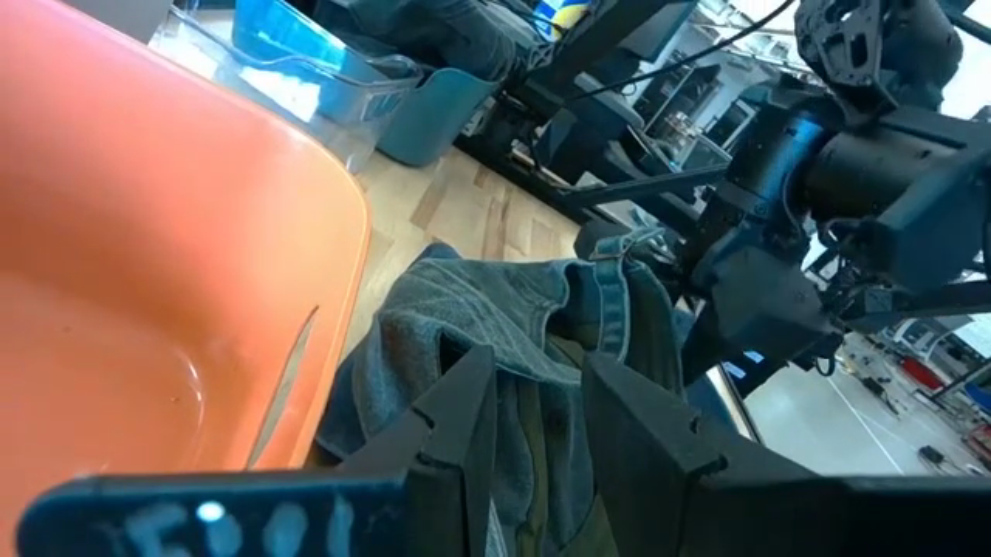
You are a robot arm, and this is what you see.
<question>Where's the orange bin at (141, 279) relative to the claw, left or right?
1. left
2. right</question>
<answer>1. left</answer>
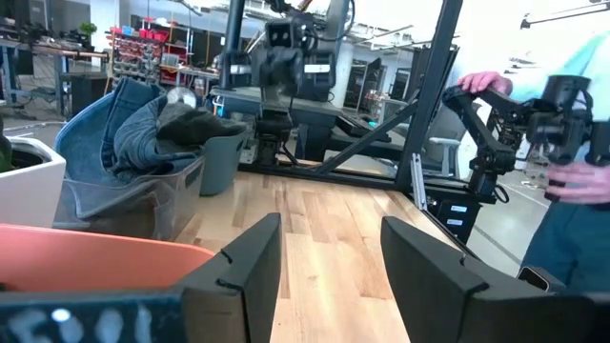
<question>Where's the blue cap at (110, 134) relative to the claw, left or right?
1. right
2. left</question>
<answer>2. left</answer>
